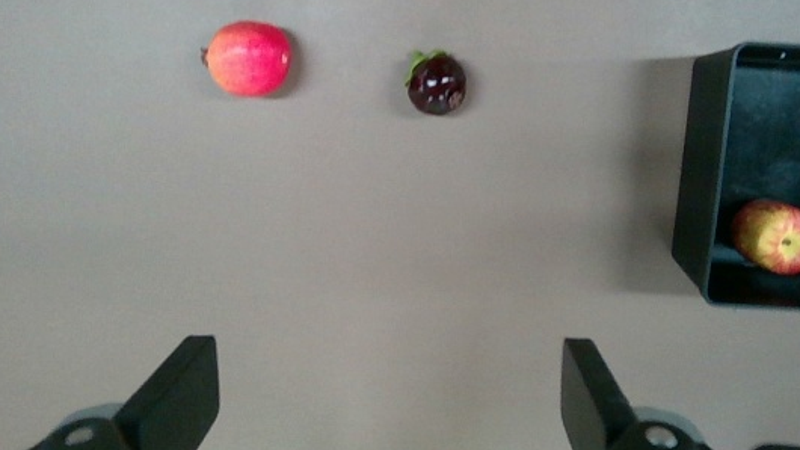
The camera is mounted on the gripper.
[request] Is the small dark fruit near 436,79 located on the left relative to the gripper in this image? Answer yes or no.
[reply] no
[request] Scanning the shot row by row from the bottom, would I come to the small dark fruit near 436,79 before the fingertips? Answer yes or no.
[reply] No.
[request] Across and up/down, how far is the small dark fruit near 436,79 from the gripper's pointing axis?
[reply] In the gripper's frame, pointing the fingers straight at the small dark fruit near 436,79 calls for a shift of 2.0 centimeters to the right and 9.2 centimeters up.
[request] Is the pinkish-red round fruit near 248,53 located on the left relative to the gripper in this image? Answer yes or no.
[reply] yes
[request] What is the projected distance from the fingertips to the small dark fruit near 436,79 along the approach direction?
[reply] Around 41.2 centimeters to go.
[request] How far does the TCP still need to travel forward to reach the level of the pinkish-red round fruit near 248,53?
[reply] About 39.7 centimeters, forward only.
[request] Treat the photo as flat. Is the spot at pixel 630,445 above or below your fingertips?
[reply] In the photo, the spot at pixel 630,445 is below the fingertips.
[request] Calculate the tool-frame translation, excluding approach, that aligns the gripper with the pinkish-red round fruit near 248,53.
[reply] Move 15.8 centimeters to the left and 11.6 centimeters up.
